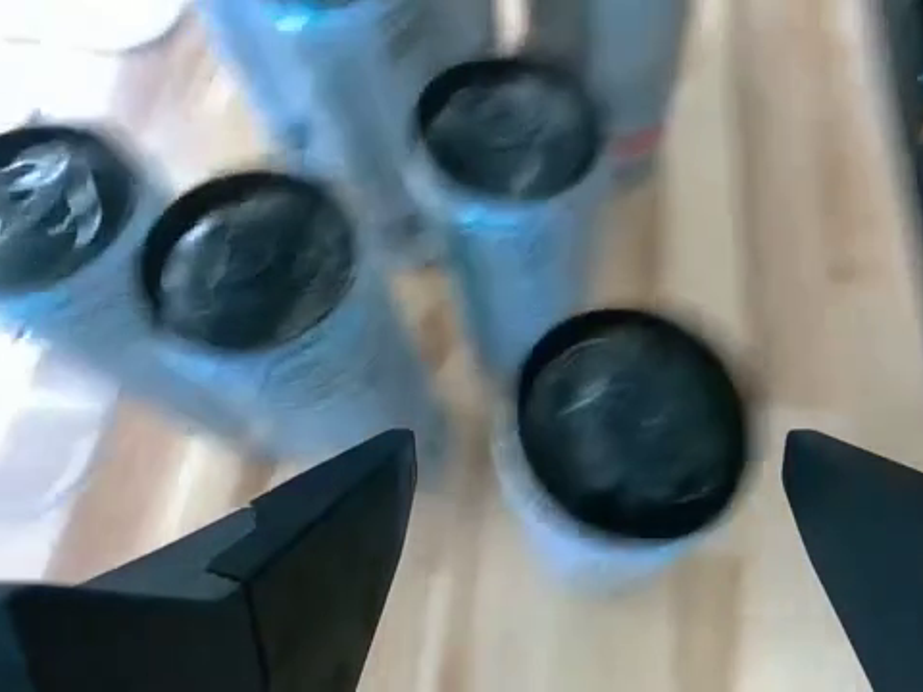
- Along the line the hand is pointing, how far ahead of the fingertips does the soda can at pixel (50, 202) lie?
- That'd be 6.3 cm.
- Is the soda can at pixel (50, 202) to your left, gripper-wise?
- Yes
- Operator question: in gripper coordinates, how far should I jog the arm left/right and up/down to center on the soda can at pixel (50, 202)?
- It's 13.8 cm to the left and 3.7 cm up.
